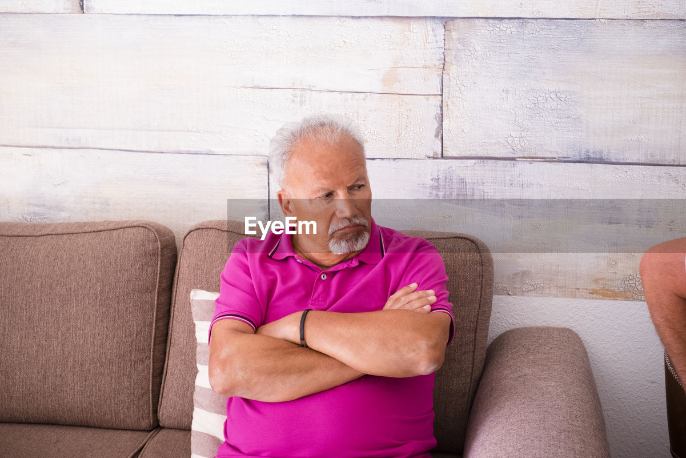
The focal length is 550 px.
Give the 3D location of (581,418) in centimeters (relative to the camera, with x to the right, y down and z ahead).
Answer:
(52, 42, 121)

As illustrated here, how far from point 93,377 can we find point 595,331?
1587mm

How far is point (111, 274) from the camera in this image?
1672 millimetres

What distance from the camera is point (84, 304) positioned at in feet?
5.47

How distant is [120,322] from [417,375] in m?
0.92

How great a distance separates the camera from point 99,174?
1.96 m

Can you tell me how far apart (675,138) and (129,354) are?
1803 millimetres

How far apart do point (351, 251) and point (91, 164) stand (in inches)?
43.1

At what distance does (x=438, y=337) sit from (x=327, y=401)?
31cm

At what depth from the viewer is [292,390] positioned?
1.26 meters

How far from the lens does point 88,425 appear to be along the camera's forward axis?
5.50ft

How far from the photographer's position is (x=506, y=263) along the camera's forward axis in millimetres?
1826

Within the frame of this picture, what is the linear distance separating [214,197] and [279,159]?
0.54 metres

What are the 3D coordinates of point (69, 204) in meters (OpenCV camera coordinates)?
(-1.00, -0.09, 1.99)

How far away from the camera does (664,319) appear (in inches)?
50.1

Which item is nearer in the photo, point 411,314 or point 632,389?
point 411,314

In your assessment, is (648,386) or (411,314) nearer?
(411,314)

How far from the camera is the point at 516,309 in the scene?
183 cm

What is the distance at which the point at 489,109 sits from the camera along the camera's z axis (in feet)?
5.84

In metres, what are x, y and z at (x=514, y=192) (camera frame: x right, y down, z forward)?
(0.56, -0.12, 1.80)

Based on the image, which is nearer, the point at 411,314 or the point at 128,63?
the point at 411,314
